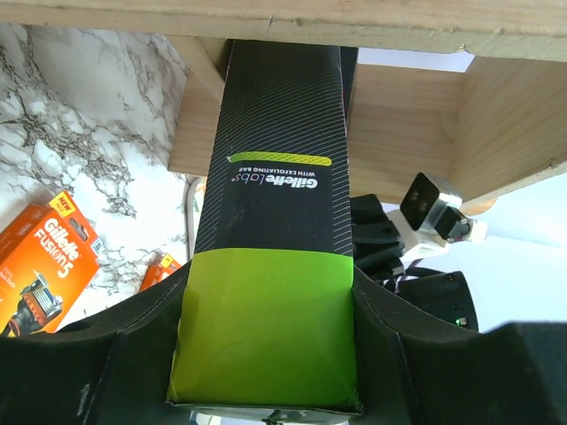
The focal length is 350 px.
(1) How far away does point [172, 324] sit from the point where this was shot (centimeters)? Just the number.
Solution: 9.6
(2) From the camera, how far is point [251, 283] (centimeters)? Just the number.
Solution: 10.3
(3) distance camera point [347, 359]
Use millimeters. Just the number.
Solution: 97
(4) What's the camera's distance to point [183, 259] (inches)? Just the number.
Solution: 25.6
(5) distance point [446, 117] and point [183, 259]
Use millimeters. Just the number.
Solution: 500
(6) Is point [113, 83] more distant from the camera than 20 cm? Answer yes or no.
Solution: yes
